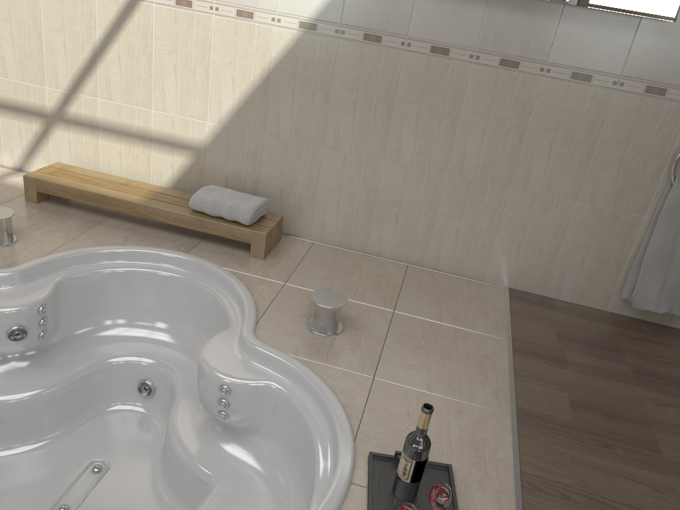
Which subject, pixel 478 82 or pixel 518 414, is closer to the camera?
pixel 518 414

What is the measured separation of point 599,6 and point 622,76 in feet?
1.05

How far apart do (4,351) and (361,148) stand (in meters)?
1.75

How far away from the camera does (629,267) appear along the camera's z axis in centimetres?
276

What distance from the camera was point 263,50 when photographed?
9.03ft

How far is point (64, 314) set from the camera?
2562 mm

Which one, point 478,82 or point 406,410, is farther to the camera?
point 478,82

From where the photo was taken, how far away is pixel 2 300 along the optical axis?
7.46 ft

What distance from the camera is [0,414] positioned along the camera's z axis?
2307mm

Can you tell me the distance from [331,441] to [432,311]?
920 mm

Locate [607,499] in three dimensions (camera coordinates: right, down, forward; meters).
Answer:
(0.80, 0.73, 1.76)

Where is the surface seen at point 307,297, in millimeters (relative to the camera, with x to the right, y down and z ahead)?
(-140, 183, 2556)

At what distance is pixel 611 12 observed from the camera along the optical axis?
2371mm

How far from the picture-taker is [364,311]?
2.52 m

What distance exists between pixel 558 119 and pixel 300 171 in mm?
1226

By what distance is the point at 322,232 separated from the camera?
3.05 meters

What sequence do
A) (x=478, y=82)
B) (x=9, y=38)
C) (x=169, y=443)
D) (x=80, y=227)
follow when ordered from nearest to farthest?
(x=169, y=443) < (x=478, y=82) < (x=80, y=227) < (x=9, y=38)

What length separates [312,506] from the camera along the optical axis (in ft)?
5.69

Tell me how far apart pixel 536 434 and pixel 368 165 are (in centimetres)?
146

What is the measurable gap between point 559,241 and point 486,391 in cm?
99

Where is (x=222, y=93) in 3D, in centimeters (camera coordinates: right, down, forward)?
(-58, -79, 288)

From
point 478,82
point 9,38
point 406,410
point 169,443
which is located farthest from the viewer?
point 9,38
